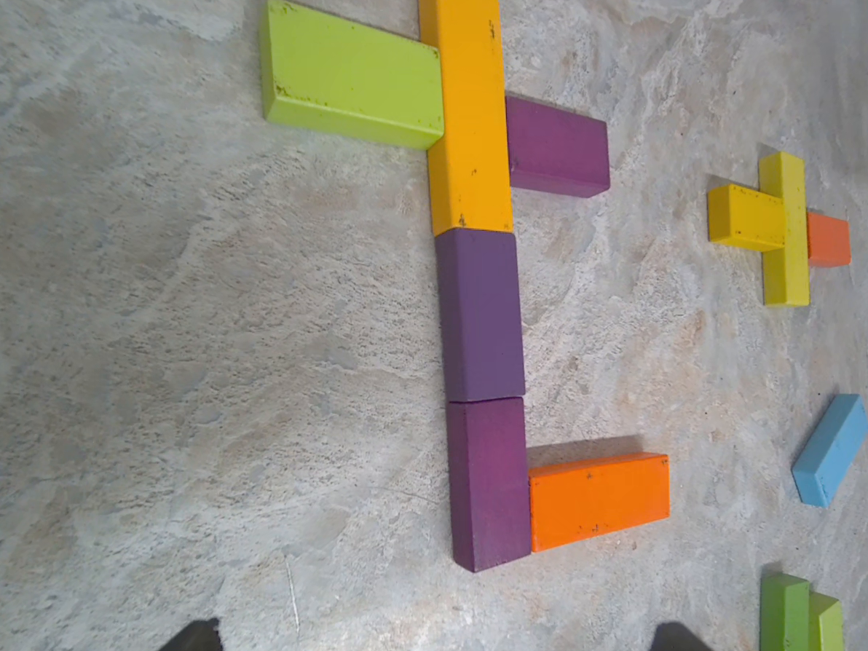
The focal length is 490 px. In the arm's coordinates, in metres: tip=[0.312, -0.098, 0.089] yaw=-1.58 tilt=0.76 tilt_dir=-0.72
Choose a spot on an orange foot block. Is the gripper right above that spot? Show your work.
Orange foot block: at (597, 496)
Where the gripper would land: (319, 545)
Error right in the picture: about 0.115 m
Error up in the picture: about 0.005 m
Picture right, in the arm's axes = (cos(yaw), sin(yaw)) = (cos(-1.58), sin(-1.58)) = (-0.009, -1.000)
Picture up, in the arm's axes = (-sin(yaw), cos(yaw)) = (1.000, -0.009)
Move = error right * picture right + error up * picture up = 0.115 * (-0.009, -1.000) + 0.005 * (1.000, -0.009) = (0.004, -0.115) m
Target = tip + move = (0.312, -0.098) + (0.004, -0.115) = (0.316, -0.213) m
Length of the move = sqrt(0.004^2 + (-0.115)^2) = 0.115 m
Lined up (within 0.02 m)? 0.115 >= 0.02, so no
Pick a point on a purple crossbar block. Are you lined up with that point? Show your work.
Purple crossbar block: at (480, 308)
Where the gripper would land: (319, 545)
Error right in the picture: about 0.053 m
Error up in the picture: about 0.074 m
Picture right, in the arm's axes = (cos(yaw), sin(yaw)) = (cos(-1.58), sin(-1.58)) = (-0.009, -1.000)
Picture up, in the arm's axes = (-sin(yaw), cos(yaw)) = (1.000, -0.009)
Move = error right * picture right + error up * picture up = 0.053 * (-0.009, -1.000) + 0.074 * (1.000, -0.009) = (0.074, -0.054) m
Target = tip + move = (0.312, -0.098) + (0.074, -0.054) = (0.386, -0.152) m
Length of the move = sqrt(0.074^2 + (-0.054)^2) = 0.092 m
Lined up (within 0.02 m)? 0.092 >= 0.02, so no
